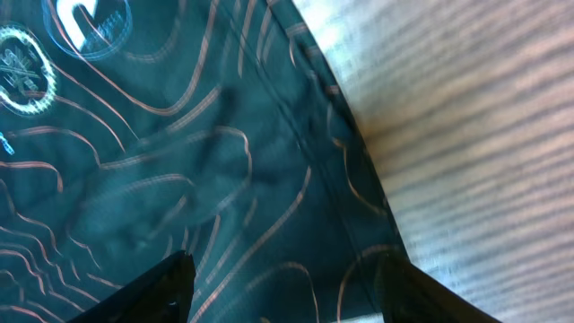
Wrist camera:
The planar move that aligns the end effector with the fabric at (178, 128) is 5.1 cm to the left and 2.8 cm up.
The approach depth from the fingertips to the fabric is about 5.9 cm.
